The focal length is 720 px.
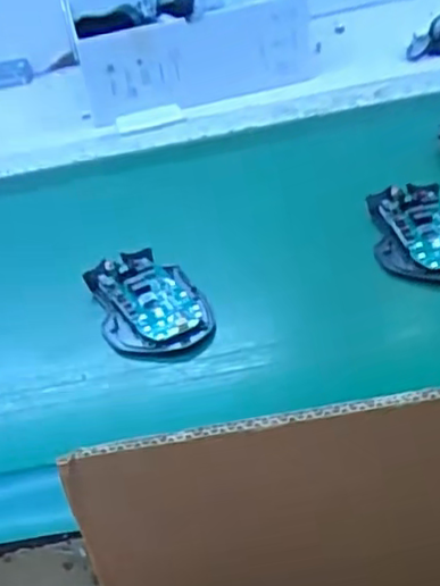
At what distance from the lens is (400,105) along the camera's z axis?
742mm

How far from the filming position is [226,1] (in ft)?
2.697

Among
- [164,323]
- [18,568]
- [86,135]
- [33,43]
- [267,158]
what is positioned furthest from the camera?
[33,43]

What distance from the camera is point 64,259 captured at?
66.0 centimetres

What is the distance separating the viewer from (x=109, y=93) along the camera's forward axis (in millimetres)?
814

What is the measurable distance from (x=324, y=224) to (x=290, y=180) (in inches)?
2.38

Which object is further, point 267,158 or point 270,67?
point 270,67

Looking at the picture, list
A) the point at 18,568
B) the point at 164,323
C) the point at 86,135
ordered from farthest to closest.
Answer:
the point at 86,135 > the point at 164,323 > the point at 18,568

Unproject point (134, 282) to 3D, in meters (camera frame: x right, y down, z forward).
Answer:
(-0.063, -0.007, 0.533)

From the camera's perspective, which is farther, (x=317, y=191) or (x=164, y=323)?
(x=317, y=191)

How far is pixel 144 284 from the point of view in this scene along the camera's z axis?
0.523 meters

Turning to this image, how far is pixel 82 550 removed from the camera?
1.190 ft

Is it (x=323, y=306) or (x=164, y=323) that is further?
(x=323, y=306)

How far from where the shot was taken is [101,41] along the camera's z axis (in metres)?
0.798

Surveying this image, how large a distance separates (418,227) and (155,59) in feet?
1.323

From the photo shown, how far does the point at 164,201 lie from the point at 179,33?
7.56 inches

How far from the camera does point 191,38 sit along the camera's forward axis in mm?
806

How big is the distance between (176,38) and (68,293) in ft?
1.051

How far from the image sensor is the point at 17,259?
677 millimetres

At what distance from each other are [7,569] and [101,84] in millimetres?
590

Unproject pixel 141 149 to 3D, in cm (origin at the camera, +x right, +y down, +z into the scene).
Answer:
(-8.2, -14.6, 76.2)

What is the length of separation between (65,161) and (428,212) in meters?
0.395

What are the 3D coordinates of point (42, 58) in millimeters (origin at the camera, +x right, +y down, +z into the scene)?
(-244, -317, 1020)
